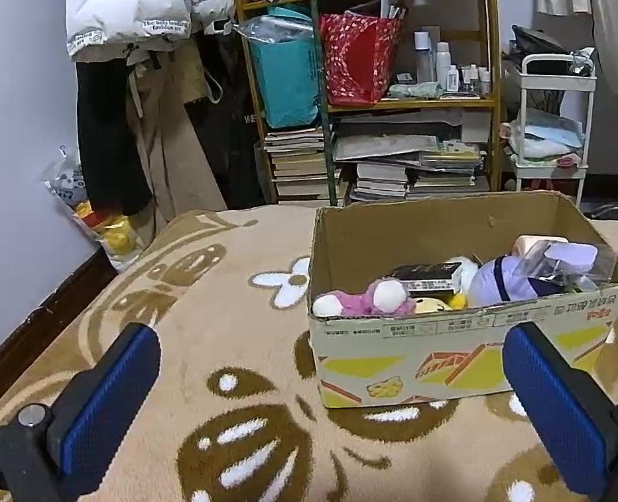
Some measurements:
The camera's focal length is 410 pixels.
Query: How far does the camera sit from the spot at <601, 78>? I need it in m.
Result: Approximately 1.030 m.
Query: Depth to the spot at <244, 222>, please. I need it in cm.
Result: The spot at <244, 222> sits about 62.7 cm away.
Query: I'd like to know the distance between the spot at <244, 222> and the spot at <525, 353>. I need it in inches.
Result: The distance is about 22.1 in.
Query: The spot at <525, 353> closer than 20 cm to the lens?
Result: Yes
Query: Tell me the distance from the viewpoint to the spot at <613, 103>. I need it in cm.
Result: Its depth is about 106.1 cm.
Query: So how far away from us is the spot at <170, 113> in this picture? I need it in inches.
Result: I'd estimate 42.3 in.
